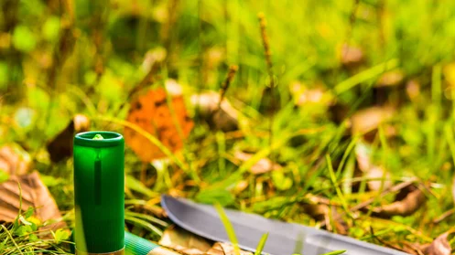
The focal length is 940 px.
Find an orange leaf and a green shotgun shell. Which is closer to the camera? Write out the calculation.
Orange leaf: at (157, 123), depth: about 52.8 cm
Green shotgun shell: at (99, 213), depth: about 38.3 cm
Comparison: 38.3 < 52.8
Closer to the camera: green shotgun shell
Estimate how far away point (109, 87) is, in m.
0.60
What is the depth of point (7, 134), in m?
0.55
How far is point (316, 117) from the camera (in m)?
0.61
